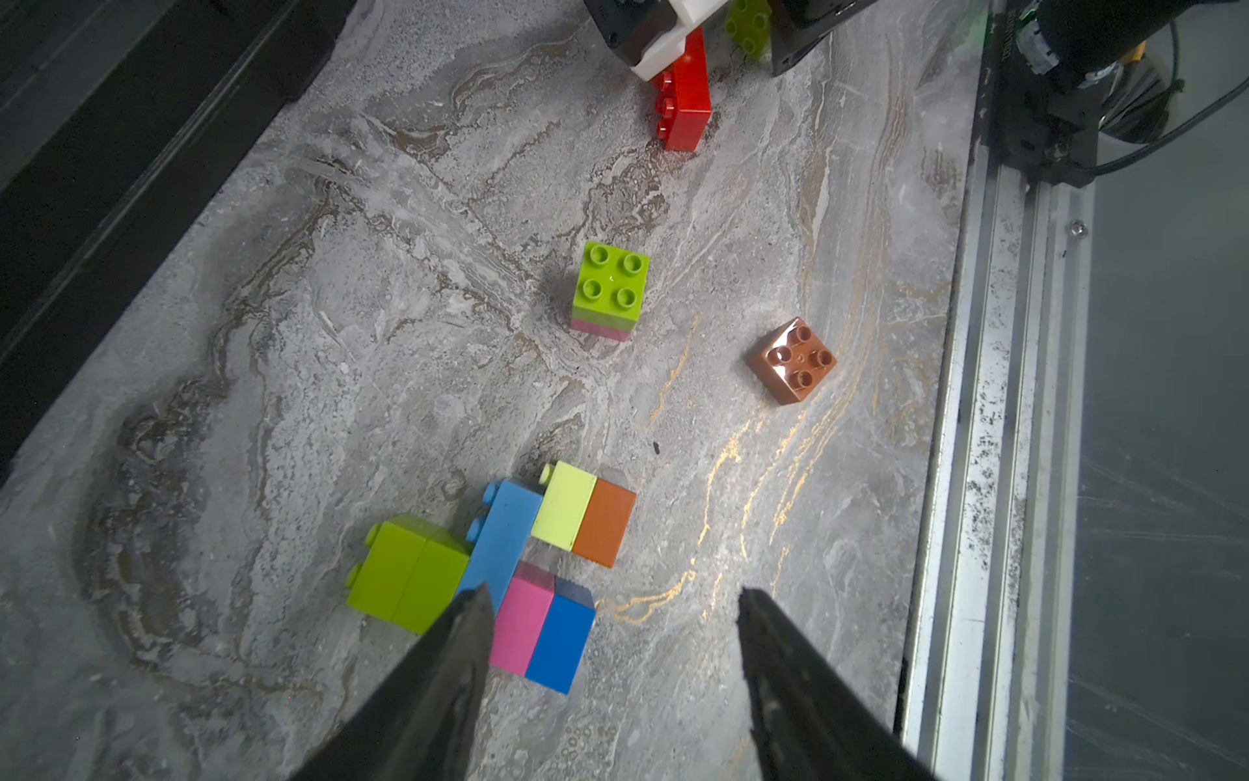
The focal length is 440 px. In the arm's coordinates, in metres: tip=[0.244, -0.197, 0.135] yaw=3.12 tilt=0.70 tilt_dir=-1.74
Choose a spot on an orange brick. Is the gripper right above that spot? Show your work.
Orange brick: pixel (609, 508)
Spot straight below the gripper: (589, 546)
Gap right in the image ≈ 0.008 m
Gap up in the image ≈ 0.014 m
Image right, in the arm's axes = (cos(yaw), sin(yaw)) = (cos(3.12), sin(3.12)) = (-1.000, 0.022)
Image up, in the arm's axes = (-sin(yaw), cos(yaw)) = (-0.022, -1.000)
Move = gap right * image right + gap up * image up = 0.008 * (-1.000, 0.022) + 0.014 * (-0.022, -1.000) = (-0.008, -0.014) m
New position = tip + move = (0.244, -0.197) + (-0.008, -0.014) = (0.236, -0.211) m
Distance to move = sqrt((-0.008)^2 + (-0.014)^2) = 0.016 m
Lined up (within 0.02 m)? 0.016 < 0.02, so yes
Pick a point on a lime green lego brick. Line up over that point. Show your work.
Lime green lego brick: pixel (570, 483)
Spot straight below the gripper: (589, 546)
Gap right in the image ≈ -0.010 m
Gap up in the image ≈ 0.024 m
Image right, in the arm's axes = (cos(yaw), sin(yaw)) = (cos(3.12), sin(3.12)) = (-1.000, 0.022)
Image up, in the arm's axes = (-sin(yaw), cos(yaw)) = (-0.022, -1.000)
Move = gap right * image right + gap up * image up = -0.010 * (-1.000, 0.022) + 0.024 * (-0.022, -1.000) = (0.009, -0.024) m
New position = tip + move = (0.244, -0.197) + (0.009, -0.024) = (0.253, -0.221) m
Distance to move = sqrt(0.009^2 + (-0.024)^2) = 0.026 m
Already lined up (within 0.02 m)? 0.026 >= 0.02, so no
